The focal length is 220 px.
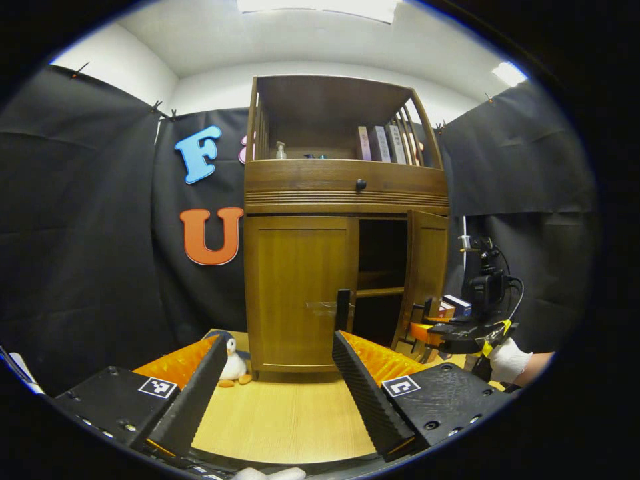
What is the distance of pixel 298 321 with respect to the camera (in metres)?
0.475

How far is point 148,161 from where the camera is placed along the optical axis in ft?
2.277

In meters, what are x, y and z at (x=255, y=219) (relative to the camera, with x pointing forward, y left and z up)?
(0.440, 0.137, 0.052)

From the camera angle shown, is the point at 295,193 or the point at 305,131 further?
the point at 305,131

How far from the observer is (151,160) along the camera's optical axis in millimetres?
711

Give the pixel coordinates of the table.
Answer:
(287, 420)

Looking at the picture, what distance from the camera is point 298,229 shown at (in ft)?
1.487

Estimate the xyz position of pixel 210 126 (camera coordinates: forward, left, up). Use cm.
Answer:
(82.1, 51.6, 65.7)

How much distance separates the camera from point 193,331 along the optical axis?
855mm

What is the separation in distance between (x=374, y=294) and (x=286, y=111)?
2.529 ft

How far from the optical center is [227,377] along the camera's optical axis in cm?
46.2

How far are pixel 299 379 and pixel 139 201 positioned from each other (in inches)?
40.01

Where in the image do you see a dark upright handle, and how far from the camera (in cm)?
[342,310], 47.1 cm

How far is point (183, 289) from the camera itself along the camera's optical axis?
2.749 ft

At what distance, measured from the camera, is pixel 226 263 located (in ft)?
2.842

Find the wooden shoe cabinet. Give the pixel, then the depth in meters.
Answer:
[347,193], 0.462 meters

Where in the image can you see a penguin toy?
[233,365]

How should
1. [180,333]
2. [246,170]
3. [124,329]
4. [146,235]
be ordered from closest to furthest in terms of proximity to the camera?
[246,170]
[124,329]
[146,235]
[180,333]

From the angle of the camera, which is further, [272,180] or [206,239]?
[206,239]

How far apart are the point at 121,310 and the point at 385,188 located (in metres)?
1.032

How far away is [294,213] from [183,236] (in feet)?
2.236
